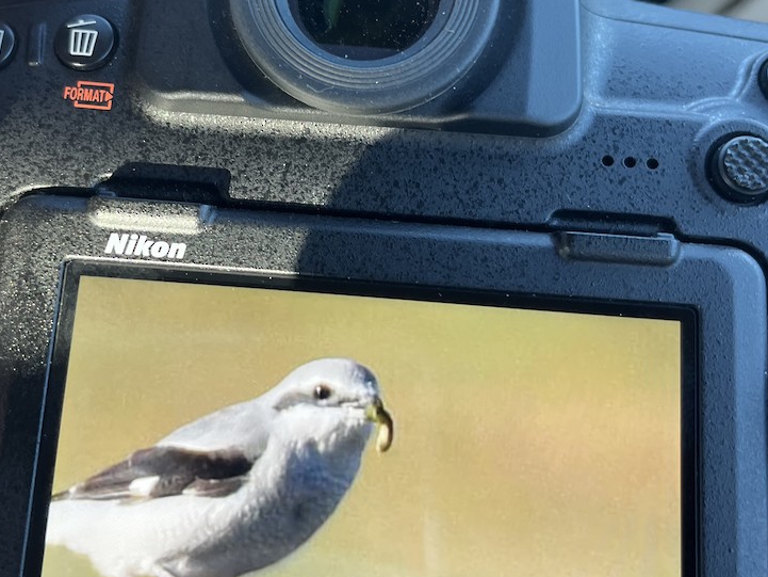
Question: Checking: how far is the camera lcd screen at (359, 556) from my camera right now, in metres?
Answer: About 0.175 m from the camera.

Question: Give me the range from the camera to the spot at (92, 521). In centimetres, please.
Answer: Somewhere near 17.7 cm.

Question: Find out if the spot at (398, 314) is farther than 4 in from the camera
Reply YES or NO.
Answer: YES

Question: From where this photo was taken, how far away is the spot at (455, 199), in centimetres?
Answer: Its depth is about 18.2 cm.

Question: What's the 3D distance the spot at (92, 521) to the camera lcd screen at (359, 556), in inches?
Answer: It's about 1.1 in.

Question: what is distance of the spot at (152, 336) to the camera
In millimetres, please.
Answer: That's 179 mm.

